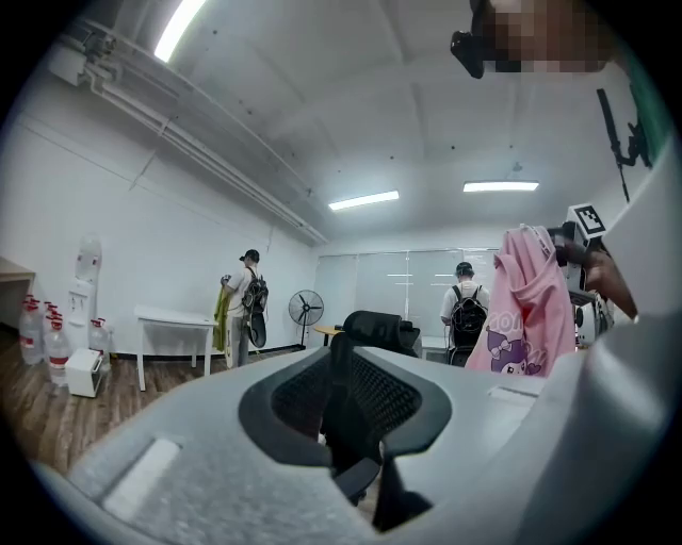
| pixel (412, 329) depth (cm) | 264.7 |
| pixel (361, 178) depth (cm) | 318.9 |
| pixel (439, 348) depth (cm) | 176.9 |
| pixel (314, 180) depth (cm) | 340.4 |
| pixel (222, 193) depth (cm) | 226.2 |
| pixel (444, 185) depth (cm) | 290.8 |
